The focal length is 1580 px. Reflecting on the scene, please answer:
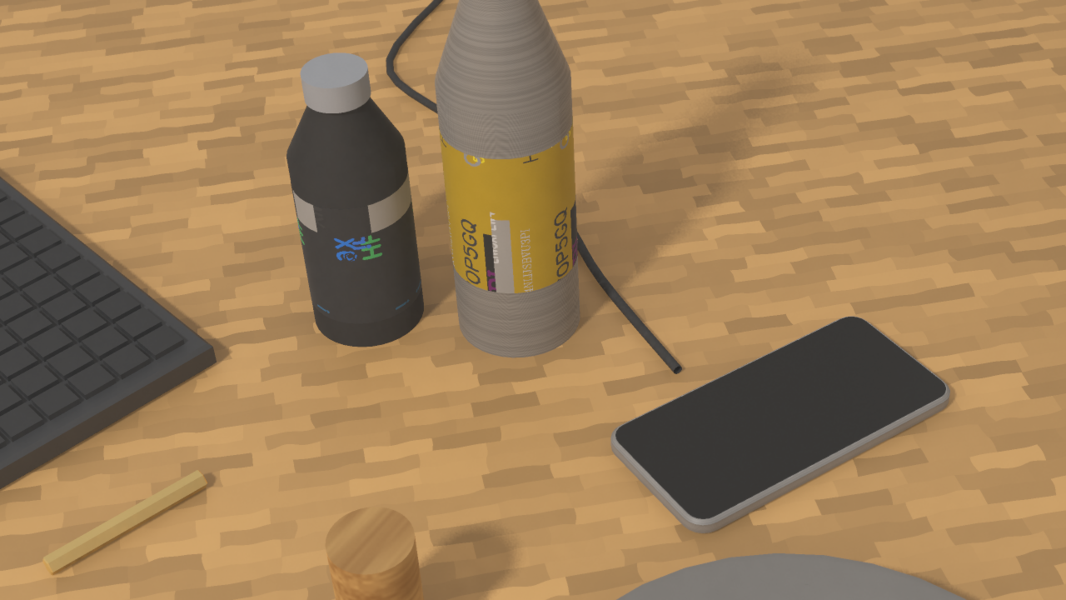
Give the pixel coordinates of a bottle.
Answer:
[354,207]

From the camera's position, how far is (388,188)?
0.722m

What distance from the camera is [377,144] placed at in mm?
713

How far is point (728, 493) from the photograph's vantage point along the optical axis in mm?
674

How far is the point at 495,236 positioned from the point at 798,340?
0.153 meters

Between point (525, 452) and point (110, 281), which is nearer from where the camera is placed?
point (525, 452)

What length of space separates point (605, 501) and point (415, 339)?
0.143m

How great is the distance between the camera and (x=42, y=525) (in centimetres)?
69.0

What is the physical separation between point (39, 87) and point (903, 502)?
0.589m

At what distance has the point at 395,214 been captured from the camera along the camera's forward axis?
28.85 inches

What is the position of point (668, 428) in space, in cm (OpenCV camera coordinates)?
(6.0, 5.7, 70.6)

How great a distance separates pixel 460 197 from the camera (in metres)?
0.711

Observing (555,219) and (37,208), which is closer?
(555,219)

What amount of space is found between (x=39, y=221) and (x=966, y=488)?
0.491 m

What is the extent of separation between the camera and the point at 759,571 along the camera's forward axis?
0.623m

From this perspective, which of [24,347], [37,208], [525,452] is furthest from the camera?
[37,208]

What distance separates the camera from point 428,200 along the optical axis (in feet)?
2.830

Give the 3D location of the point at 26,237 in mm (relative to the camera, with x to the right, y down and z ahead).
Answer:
(-264, -32, 825)
